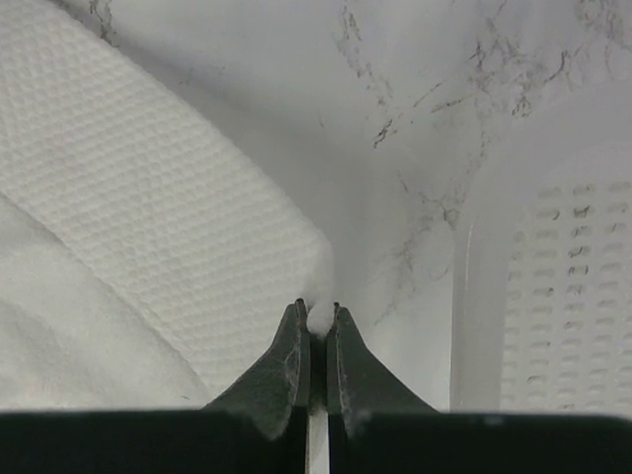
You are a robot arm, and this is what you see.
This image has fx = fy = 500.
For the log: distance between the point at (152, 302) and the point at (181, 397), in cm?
3.9 cm
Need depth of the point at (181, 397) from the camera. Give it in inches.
7.4 in
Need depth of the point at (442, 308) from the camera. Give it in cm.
23.8 cm
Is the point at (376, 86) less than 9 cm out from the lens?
nope
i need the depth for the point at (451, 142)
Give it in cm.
21.5 cm
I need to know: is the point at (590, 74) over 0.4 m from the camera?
nope
